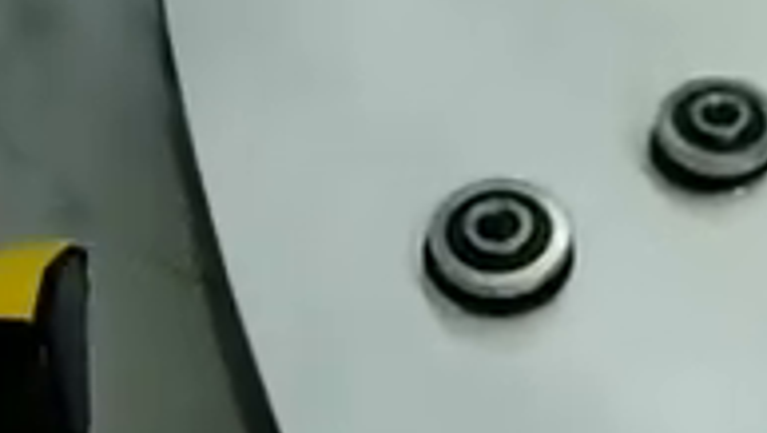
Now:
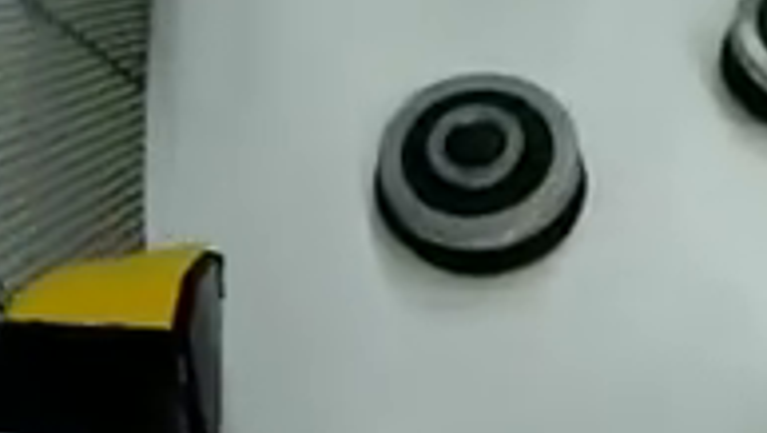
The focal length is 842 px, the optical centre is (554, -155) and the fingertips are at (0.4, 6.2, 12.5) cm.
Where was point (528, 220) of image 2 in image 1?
[542, 271]
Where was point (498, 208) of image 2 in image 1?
[520, 266]
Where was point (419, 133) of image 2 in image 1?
[456, 220]
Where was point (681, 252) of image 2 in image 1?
[644, 283]
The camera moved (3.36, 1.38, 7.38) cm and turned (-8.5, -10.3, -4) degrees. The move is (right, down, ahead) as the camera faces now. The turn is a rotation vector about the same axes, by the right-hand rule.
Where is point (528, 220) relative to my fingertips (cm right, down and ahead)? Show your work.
Same point in image 1: (542, 271)
Lens distortion: large, but it mostly cancels out here
Corrected for the turn = (542, 271) rotated by (8.5, 10.3, 4) degrees = (667, 131)
Parallax in x = 667 - 528 = 139 px
Pixels from centre = 667 - 554 = 113 px
Depth = (focal length * move right - pixels from centre * move ahead) / parallax = (842 * 3.36 - 113 * 7.38) / 139 = (2829.12 - 833.94) / 139 = 1995.18 / 139 = 14.4 cm
Right of the camera ≈ -0.5 cm
Down from the camera ≈ 6.9 cm
From the fingertips = (right, down, depth) - fingertips = (-0.5, 6.9, 14.4) - (0.4, 6.2, 12.5) = (-0.9, 0.7, 1.9) cm
If I closed now, would that point be between the fingertips? no
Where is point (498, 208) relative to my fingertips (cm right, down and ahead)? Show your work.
Same point in image 1: (520, 266)
Lens distortion: large, but it mostly cancels out here
Corrected for the turn = (520, 266) rotated by (8.5, 10.3, 4) degrees = (646, 123)
Parallax in x = 646 - 498 = 148 px
Pixels from centre = 646 - 554 = 92 px
Depth = (focal length * move right - pixels from centre * move ahead) / parallax = (842 * 3.36 - 92 * 7.38) / 148 = (2829.12 - 678.96) / 148 = 2150.16 / 148 = 14.5 cm
Right of the camera ≈ -1.0 cm
Down from the camera ≈ 6.7 cm
From the fingertips = (right, down, depth) - fingertips = (-1.0, 6.7, 14.5) - (0.4, 6.2, 12.5) = (-1.4, 0.5, 2.0) cm
If I closed now, would that point be between the fingertips? no
